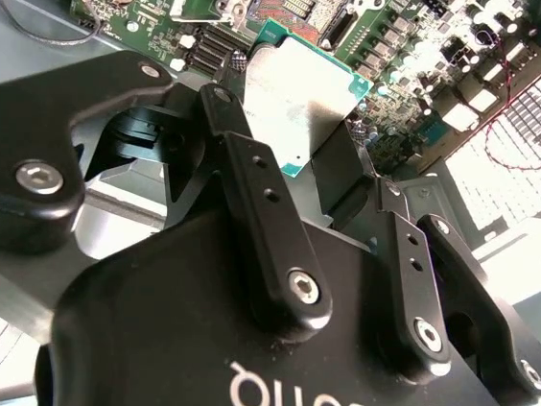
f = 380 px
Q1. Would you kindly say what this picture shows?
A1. It shows a close view of a black robotic gripper in front of green circuit boards and other electronic parts.

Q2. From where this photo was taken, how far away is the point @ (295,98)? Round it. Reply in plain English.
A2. The point @ (295,98) sits about 6 inches away.

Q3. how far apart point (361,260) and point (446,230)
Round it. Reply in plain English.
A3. Close to 2 inches.

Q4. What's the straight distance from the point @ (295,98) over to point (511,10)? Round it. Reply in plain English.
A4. approx 9 inches

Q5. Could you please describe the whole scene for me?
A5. Black gripper parts with silver screws fill much of the foreground, with partial white lettering at the bottom edge. Behind them are green circuit boards crowded with electronic components, along with a flat, silvery plate with teal-green edges. The right side of the view is very brightly lit.

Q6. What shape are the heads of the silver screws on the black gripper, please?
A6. Round

